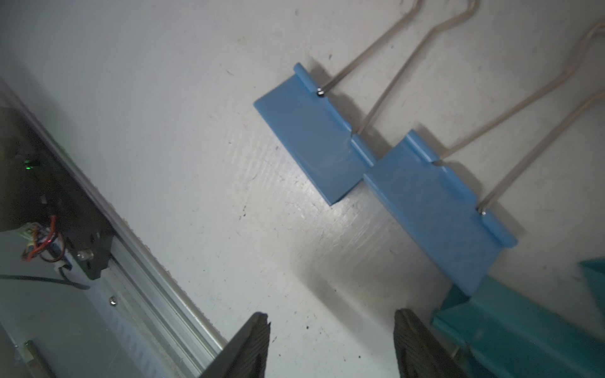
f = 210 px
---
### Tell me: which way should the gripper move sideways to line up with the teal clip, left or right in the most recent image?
Right

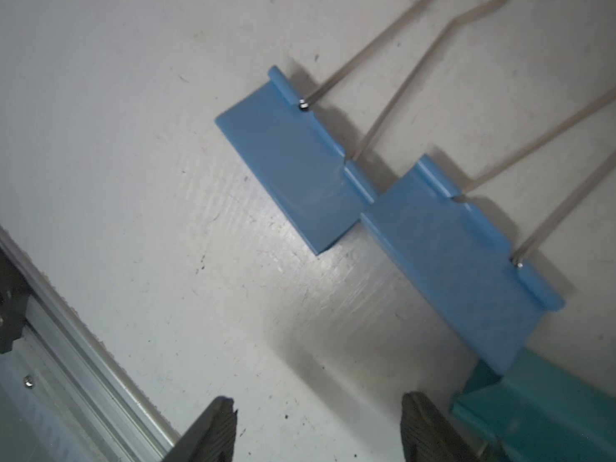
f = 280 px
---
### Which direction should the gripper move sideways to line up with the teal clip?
Right

